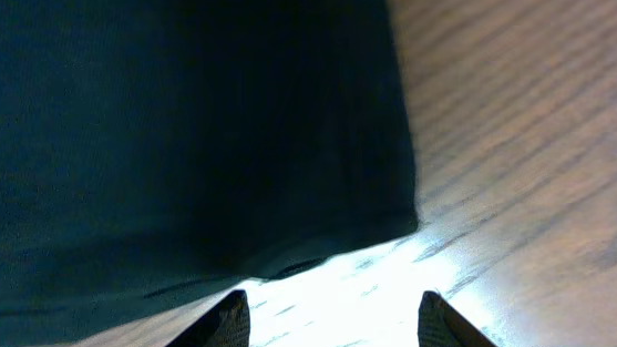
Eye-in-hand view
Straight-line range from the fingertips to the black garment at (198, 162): 5.8 centimeters.
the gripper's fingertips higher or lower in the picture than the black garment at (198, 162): Lower.
